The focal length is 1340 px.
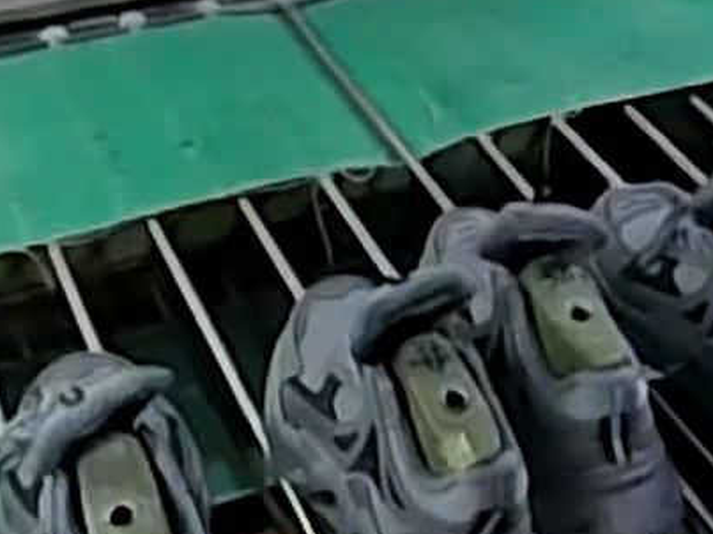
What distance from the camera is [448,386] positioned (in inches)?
28.15

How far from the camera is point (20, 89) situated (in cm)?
122.2

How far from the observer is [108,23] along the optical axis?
1297 mm

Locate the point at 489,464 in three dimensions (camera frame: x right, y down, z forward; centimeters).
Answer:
(6.8, 10.1, 68.8)

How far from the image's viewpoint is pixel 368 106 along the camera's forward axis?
1.19m

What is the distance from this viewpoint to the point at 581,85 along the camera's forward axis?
47.48 inches

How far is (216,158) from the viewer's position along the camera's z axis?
1125 mm

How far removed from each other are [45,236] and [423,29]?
426 mm

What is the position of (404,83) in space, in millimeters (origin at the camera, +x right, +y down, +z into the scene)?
(45, -165, 1226)

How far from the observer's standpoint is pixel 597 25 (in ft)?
4.31

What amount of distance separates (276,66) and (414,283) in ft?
1.81

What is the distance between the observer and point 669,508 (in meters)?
0.79

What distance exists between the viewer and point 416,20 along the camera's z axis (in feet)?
4.32

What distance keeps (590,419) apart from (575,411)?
0.01m

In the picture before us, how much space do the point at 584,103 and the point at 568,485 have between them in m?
0.51

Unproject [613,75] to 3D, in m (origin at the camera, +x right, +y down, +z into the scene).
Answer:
(0.236, -0.178, 1.224)

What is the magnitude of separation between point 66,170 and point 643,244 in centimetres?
47.8
